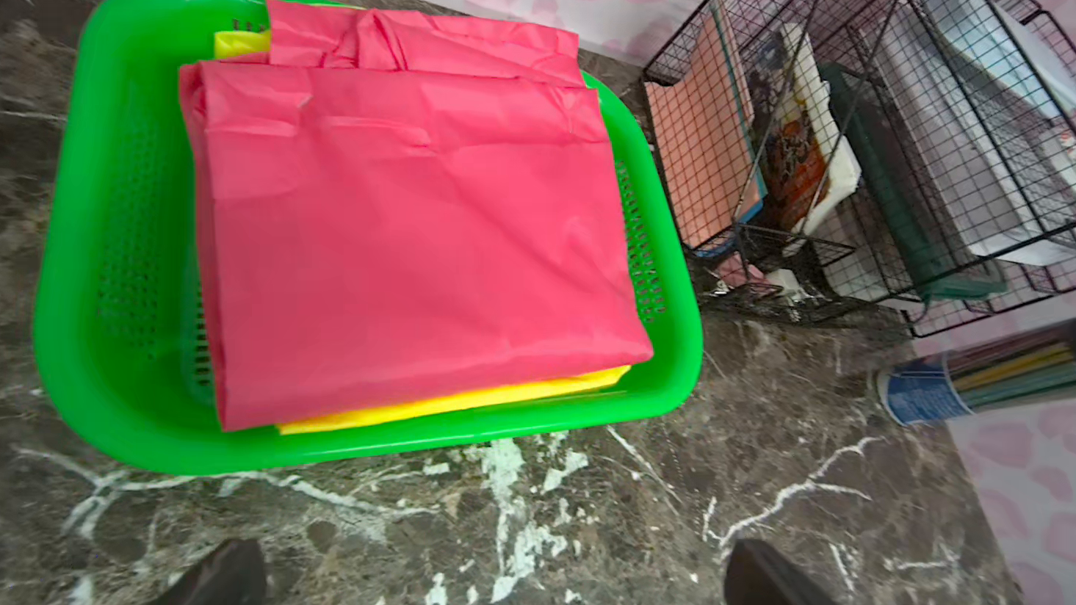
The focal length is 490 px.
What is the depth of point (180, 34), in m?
0.284
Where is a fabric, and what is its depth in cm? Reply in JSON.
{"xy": [457, 284], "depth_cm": 26.7}
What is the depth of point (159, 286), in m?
0.289
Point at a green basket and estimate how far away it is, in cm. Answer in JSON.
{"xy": [120, 327], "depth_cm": 24.3}
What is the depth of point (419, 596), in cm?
30.7
